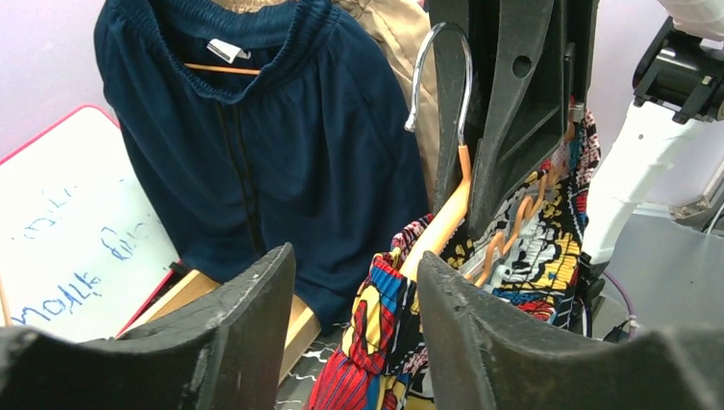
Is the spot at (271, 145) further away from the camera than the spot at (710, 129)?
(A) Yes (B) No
B
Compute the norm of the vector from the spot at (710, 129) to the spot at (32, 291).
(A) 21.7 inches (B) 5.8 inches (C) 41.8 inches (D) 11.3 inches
C
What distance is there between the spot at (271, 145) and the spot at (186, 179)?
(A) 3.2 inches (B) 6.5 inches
B
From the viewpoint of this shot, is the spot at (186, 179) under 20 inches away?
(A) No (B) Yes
A
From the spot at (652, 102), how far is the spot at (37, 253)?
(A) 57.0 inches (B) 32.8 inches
B
